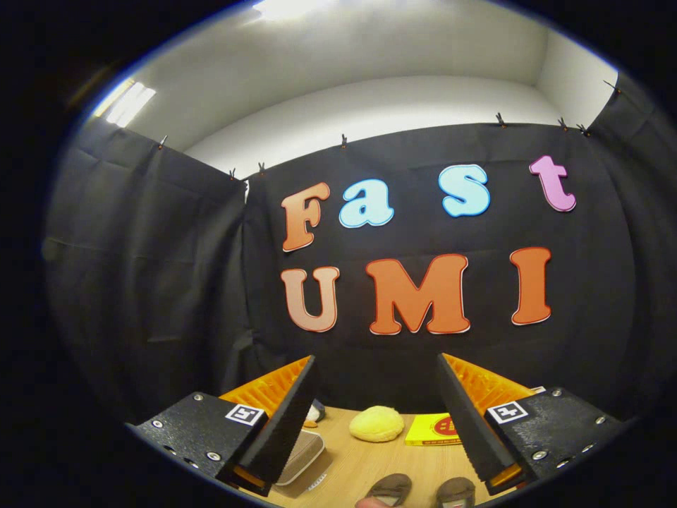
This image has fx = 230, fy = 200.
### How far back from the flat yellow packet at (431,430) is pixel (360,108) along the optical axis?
1173 mm

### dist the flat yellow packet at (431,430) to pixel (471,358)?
330 mm

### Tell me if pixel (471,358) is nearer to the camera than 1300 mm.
yes

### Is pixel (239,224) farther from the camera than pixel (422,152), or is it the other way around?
pixel (239,224)

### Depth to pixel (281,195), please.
1240 mm

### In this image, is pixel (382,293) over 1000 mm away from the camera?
no

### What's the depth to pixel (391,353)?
775 mm

